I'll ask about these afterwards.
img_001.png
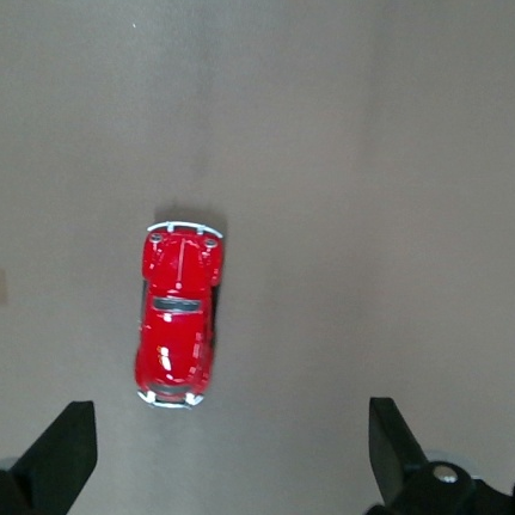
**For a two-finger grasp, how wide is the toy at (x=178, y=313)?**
roughly 40 mm

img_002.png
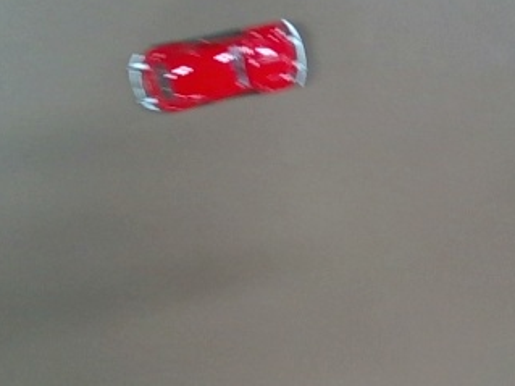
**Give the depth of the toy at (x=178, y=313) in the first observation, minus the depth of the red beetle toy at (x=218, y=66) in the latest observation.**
-165 mm

